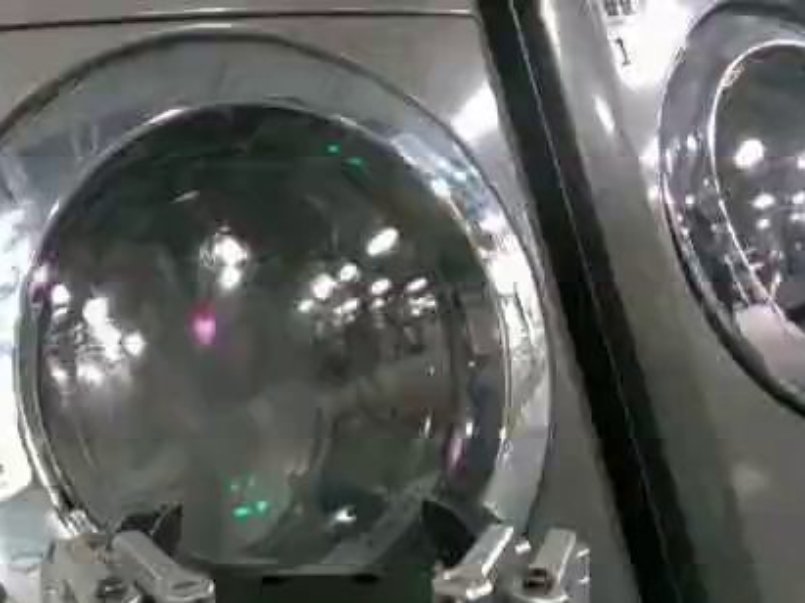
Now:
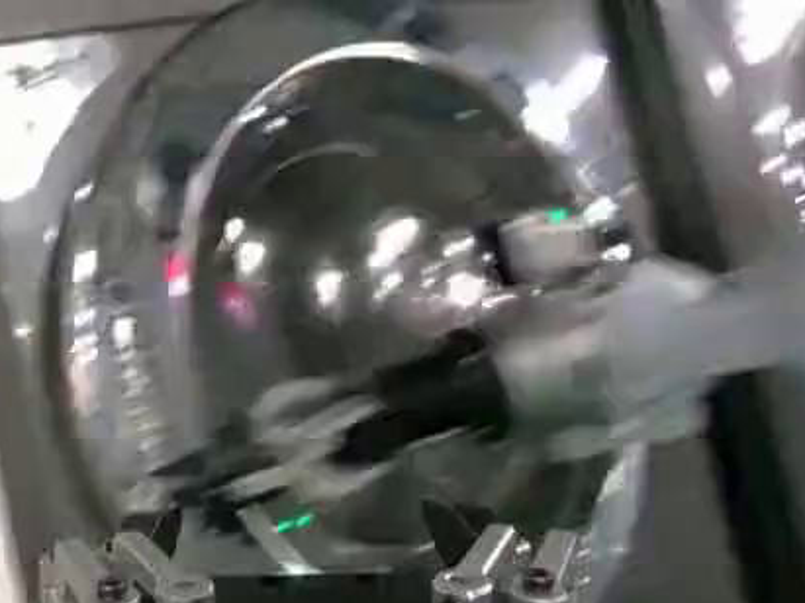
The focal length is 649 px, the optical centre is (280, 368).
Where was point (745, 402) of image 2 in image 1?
[638, 407]
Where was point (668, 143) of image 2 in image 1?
[558, 164]
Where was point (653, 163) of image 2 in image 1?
[542, 189]
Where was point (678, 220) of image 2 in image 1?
[569, 238]
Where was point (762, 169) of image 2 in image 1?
[644, 190]
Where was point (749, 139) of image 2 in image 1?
[630, 162]
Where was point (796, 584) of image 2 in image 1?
[687, 590]
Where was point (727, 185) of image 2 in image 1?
[613, 205]
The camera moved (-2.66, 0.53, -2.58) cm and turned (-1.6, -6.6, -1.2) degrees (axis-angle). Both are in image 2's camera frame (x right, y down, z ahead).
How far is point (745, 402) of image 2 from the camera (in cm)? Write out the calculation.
Match in image 1: (638, 407)
Lens distortion: small
Without the rotation = (638, 407) rotated by (1.6, 6.6, 1.2) degrees = (741, 400)
Parallax in x = 741 − 745 = -4 px, too small to triangulate
Depth ≈ 66.5 cm
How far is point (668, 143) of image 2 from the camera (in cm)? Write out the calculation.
Match in image 1: (558, 164)
Lens distortion: small
Without the rotation = (558, 164) rotated by (1.6, 6.6, 1.2) degrees = (660, 138)
Parallax in x = 660 − 668 = -8 px, too small to triangulate
Depth ≈ 66.5 cm
